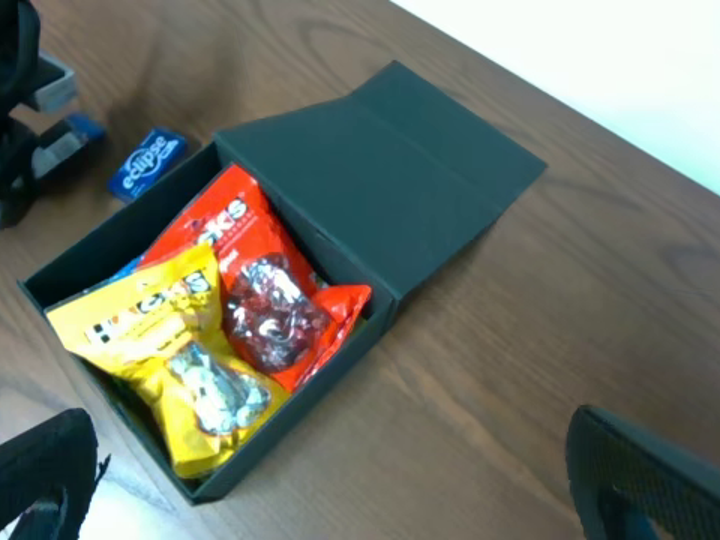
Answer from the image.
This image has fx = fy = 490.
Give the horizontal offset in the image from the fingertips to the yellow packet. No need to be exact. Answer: 12 cm left
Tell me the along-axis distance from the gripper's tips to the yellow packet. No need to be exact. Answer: 20 cm
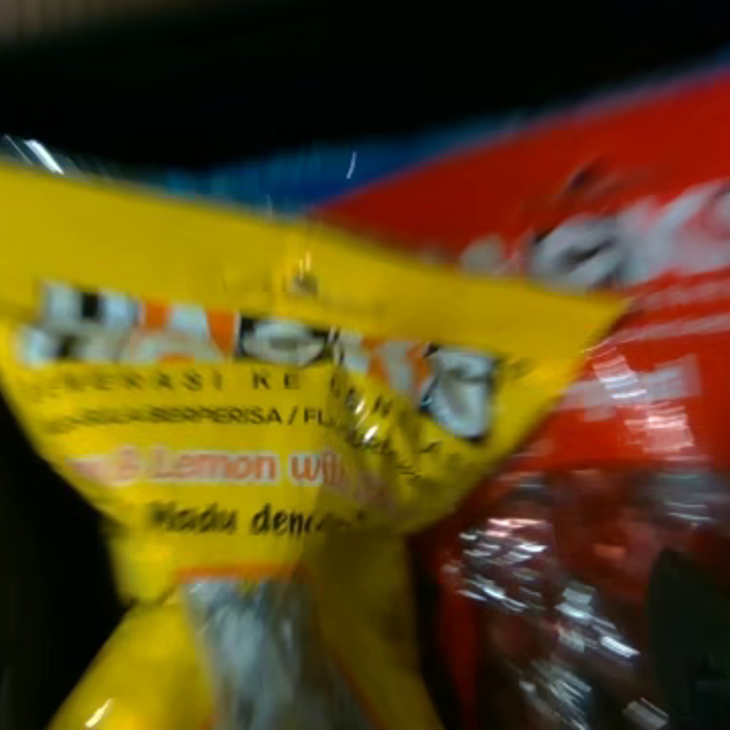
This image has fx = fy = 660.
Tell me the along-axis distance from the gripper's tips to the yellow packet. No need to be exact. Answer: 3 cm
